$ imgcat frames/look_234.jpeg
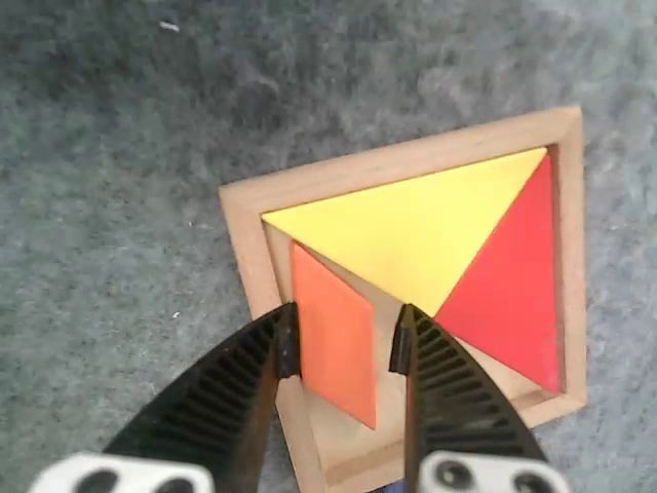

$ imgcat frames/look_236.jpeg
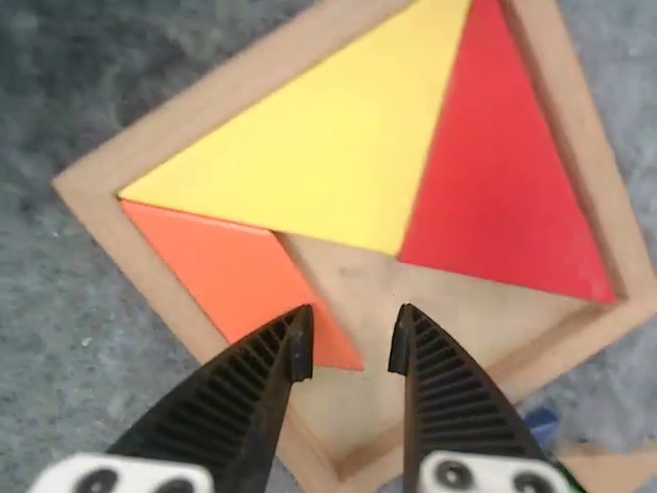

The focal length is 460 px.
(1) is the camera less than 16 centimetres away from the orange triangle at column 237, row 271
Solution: Yes
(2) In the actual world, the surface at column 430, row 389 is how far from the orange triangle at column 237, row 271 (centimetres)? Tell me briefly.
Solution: About 5.3 centimetres.
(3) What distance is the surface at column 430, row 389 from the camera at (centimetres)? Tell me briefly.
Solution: Approximately 9.4 centimetres.
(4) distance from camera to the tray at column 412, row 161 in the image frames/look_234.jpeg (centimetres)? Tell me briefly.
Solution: Depth: 14.8 centimetres.
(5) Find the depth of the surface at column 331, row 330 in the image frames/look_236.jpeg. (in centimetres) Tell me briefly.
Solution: Roughly 12.5 centimetres.
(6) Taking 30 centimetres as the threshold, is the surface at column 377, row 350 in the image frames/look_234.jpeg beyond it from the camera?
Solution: No
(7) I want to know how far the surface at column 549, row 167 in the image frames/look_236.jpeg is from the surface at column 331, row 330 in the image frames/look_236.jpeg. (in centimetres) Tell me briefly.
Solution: approx 7.2 centimetres
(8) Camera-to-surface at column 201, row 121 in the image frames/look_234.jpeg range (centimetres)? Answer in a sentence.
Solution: That's 13.6 centimetres.
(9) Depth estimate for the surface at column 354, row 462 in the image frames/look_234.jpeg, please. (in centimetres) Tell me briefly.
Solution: 17.1 centimetres from the camera.
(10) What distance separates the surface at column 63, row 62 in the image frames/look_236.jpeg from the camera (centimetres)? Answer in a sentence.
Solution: The depth is 10.6 centimetres.
